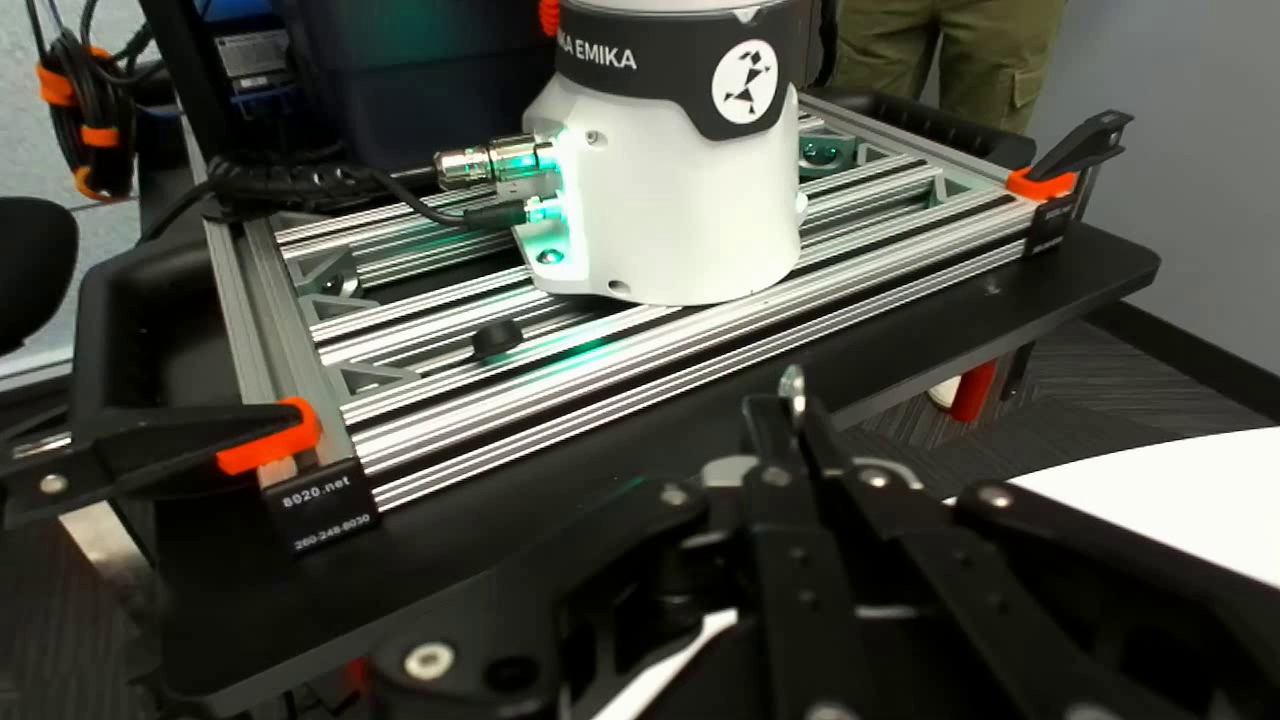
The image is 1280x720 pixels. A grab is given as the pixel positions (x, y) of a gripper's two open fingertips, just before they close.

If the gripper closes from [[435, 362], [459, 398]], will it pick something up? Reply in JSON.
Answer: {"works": false, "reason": "misses"}

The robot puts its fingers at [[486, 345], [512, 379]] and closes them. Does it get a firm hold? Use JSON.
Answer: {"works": true}

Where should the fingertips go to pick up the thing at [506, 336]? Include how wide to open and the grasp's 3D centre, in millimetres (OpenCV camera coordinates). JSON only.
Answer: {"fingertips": [[451, 371], [549, 352]], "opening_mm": 46, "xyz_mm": [-67, -1, 343]}

